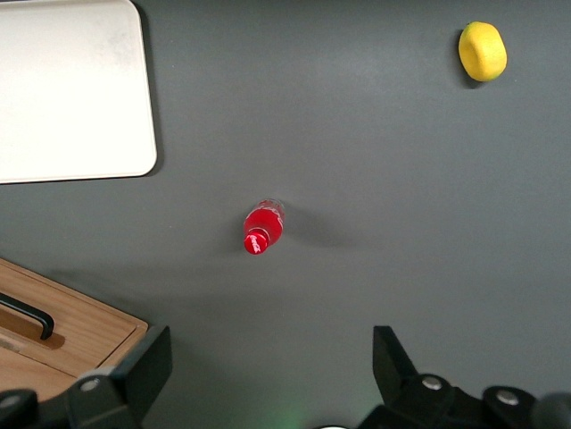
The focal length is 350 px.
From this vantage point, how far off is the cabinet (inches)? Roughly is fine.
20 inches from the camera.
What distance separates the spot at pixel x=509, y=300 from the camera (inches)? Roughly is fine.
Approximately 24 inches.
